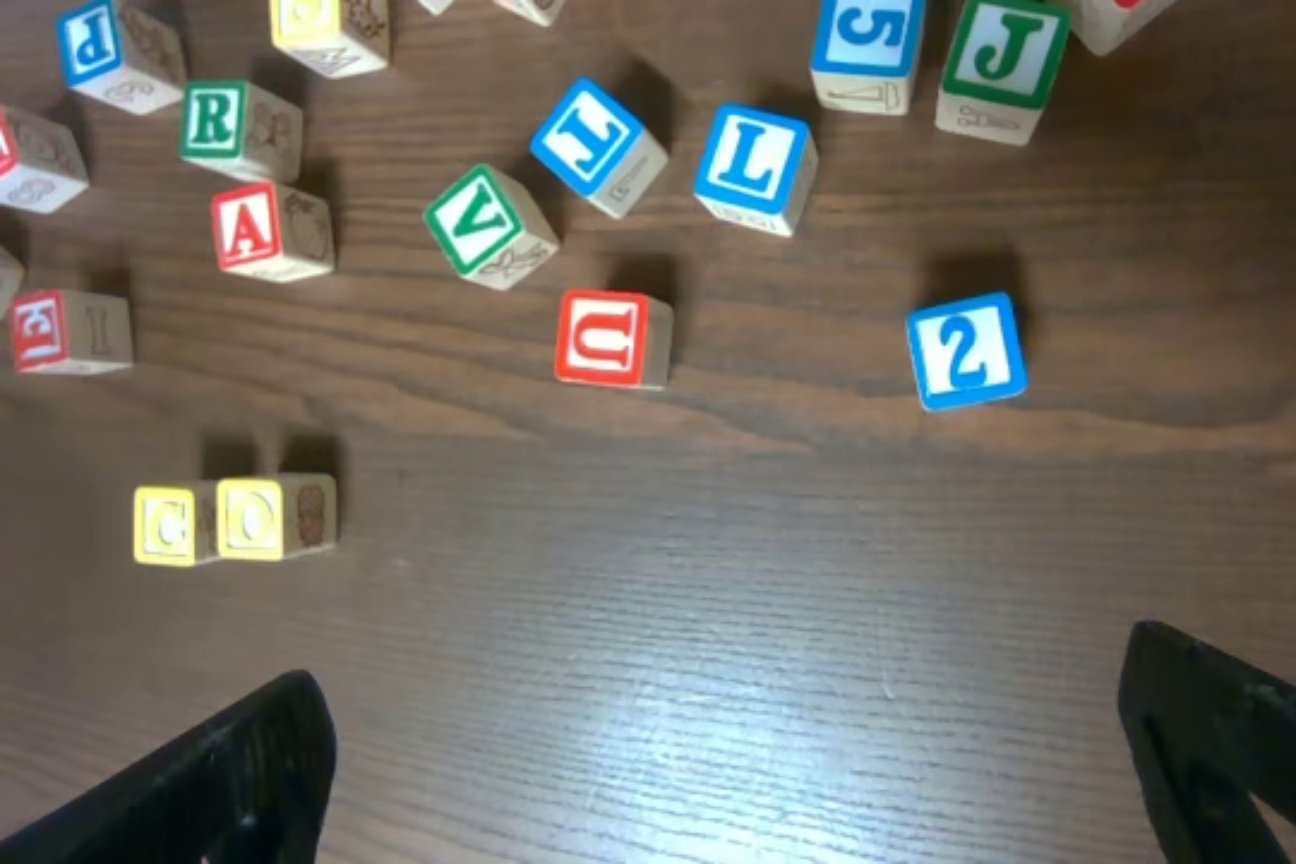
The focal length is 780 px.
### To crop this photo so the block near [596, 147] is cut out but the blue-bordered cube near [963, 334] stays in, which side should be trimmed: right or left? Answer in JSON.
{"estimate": "left"}

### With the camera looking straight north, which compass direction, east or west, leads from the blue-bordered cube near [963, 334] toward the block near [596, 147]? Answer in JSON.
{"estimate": "west"}

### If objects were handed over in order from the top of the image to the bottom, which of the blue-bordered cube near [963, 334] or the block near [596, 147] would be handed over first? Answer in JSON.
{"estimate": "the block"}

